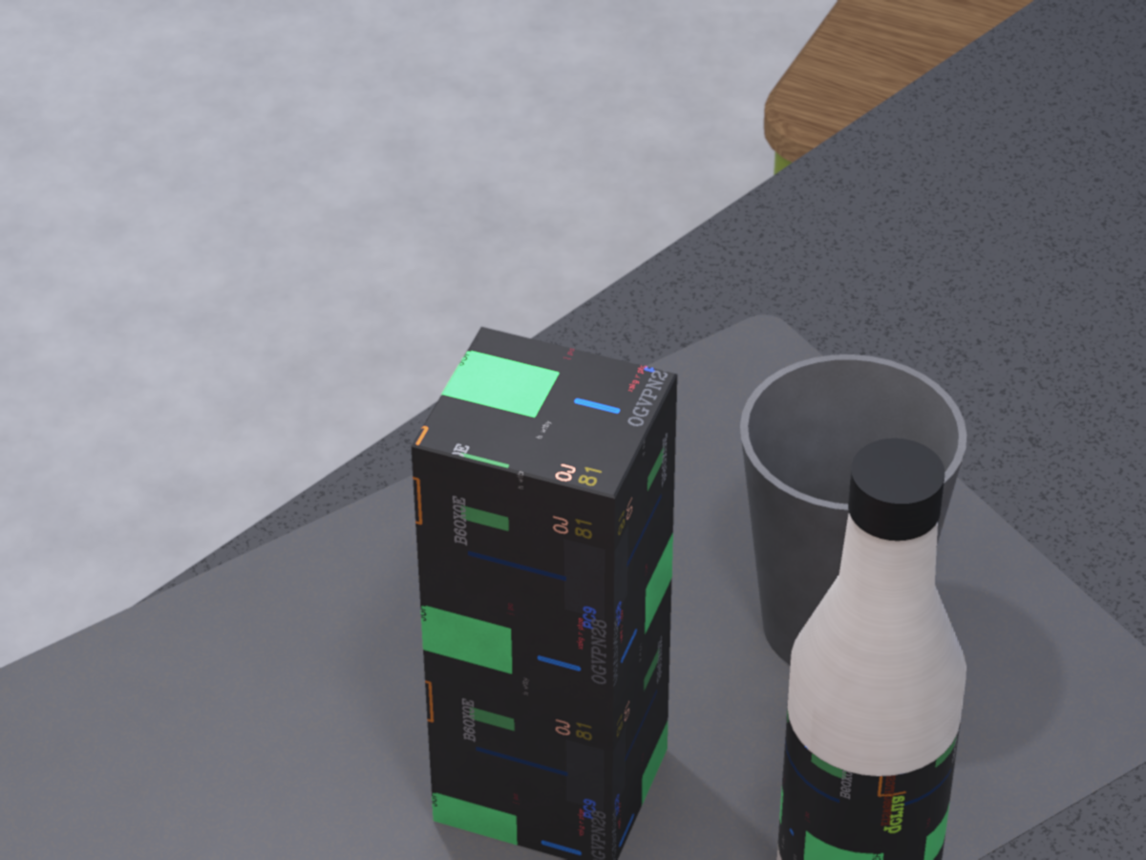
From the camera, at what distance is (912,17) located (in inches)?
80.87

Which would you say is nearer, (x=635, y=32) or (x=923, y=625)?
(x=923, y=625)

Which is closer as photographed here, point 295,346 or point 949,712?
point 949,712

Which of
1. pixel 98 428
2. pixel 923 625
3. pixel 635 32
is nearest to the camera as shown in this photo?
pixel 923 625

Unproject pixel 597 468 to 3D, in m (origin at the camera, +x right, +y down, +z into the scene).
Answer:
(0.008, 0.013, 0.980)

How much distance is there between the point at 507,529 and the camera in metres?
1.000

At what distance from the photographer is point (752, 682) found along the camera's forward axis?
1.179 meters

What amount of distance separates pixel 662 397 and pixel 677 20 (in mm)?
1869

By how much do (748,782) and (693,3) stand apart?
70.85 inches

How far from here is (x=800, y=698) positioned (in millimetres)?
995

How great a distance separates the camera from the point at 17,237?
102.42 inches

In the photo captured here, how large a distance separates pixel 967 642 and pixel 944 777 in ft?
0.605

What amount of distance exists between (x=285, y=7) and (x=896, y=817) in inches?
77.11

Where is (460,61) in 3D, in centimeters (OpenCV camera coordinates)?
(-10.7, -35.1, 278.7)

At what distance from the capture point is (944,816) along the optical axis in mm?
1038

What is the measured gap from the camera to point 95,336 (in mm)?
2505

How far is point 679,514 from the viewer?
1.248 metres

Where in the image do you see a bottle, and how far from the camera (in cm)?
(876, 679), 97.2 cm
